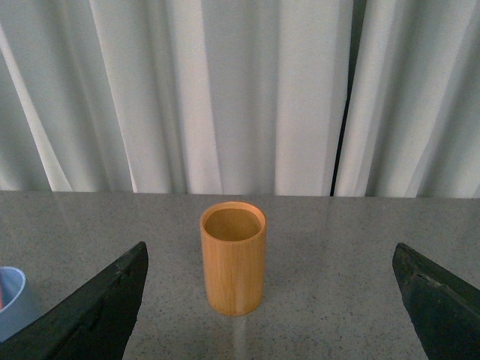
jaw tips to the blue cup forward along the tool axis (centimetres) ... 11.8
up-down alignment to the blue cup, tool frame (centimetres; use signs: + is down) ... +19.2
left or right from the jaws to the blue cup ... left
